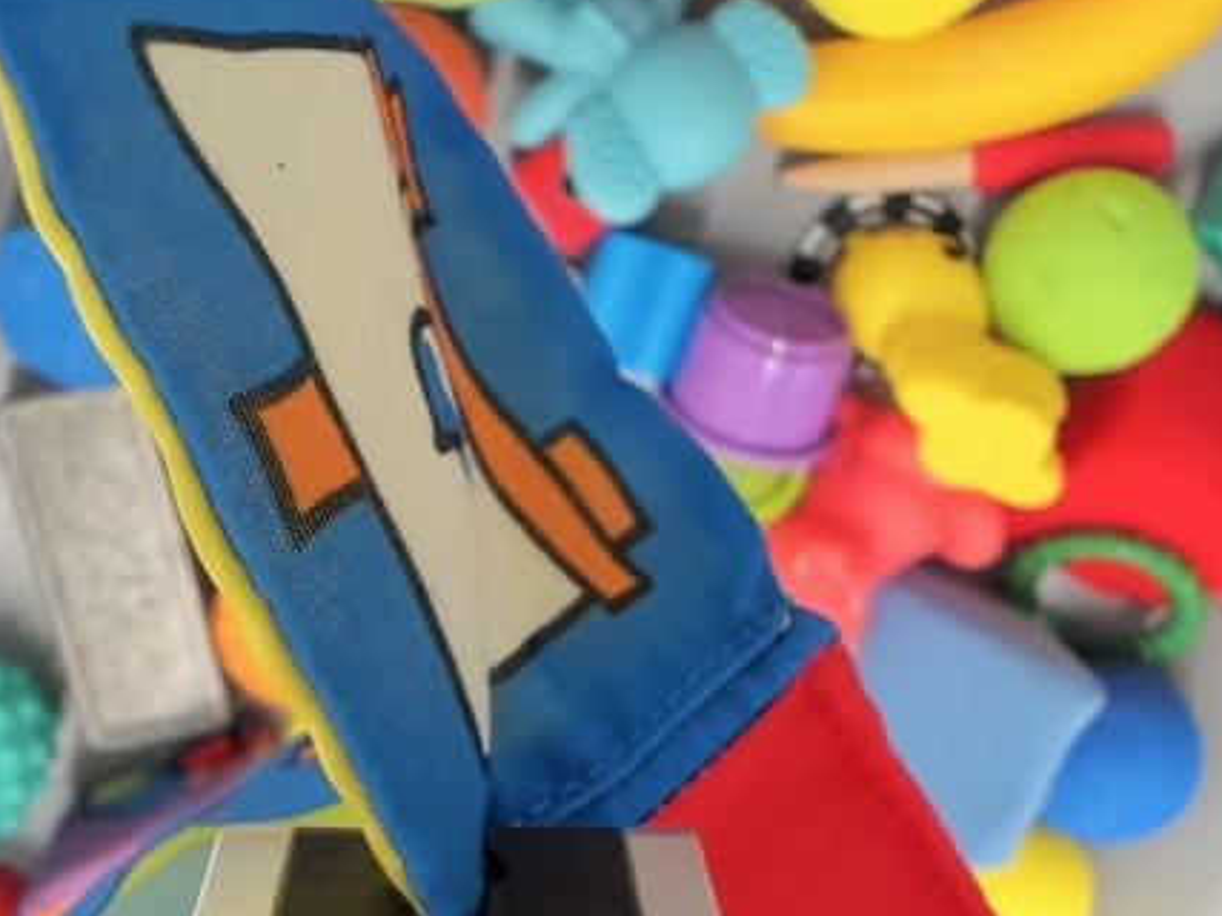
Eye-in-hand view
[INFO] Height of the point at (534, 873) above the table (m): 0.35
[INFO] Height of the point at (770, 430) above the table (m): 0.02
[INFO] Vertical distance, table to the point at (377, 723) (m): 0.36
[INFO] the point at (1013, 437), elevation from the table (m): 0.03
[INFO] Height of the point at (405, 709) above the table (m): 0.35
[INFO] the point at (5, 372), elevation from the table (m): 0.00
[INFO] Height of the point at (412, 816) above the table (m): 0.36
